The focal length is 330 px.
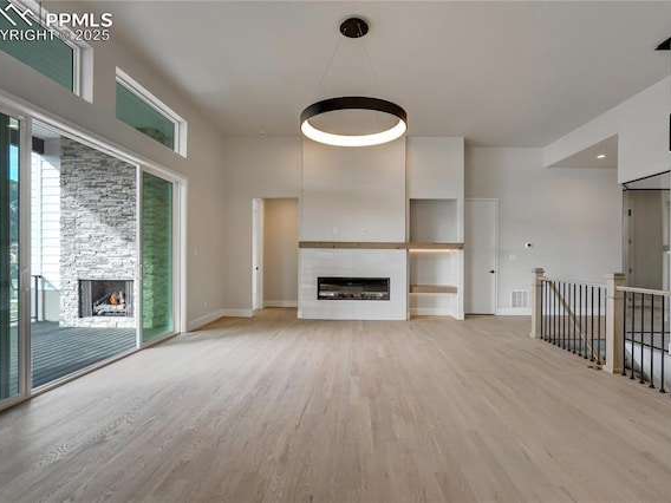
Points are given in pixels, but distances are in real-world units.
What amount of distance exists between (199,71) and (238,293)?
4018 millimetres

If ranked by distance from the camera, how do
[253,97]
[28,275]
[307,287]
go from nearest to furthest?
[28,275] → [253,97] → [307,287]

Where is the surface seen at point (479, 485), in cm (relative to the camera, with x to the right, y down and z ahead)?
(77, 126, 175)

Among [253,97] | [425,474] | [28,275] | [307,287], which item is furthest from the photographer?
[307,287]

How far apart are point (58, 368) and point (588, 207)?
938cm

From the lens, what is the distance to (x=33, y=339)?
4676mm

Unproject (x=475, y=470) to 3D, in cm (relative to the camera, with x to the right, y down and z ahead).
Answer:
(81, 127, 188)

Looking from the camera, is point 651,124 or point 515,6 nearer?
point 515,6

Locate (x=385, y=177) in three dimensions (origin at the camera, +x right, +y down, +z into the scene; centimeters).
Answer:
(101, -147, 651)

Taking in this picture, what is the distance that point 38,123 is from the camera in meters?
2.93

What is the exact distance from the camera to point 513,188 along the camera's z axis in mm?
7077

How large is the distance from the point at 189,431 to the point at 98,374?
1.79m

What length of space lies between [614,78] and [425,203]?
139 inches

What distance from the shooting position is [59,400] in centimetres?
281

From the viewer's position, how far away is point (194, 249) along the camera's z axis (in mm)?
5551

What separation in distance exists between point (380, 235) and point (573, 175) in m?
4.49

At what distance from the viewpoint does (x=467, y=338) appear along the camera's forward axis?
5.03 metres

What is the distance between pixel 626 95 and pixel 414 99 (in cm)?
304

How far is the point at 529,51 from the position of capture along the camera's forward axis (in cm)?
371

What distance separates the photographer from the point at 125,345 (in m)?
4.52

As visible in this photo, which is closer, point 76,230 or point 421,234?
point 76,230

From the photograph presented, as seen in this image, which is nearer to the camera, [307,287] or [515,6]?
[515,6]

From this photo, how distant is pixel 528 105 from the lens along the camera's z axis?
510 centimetres
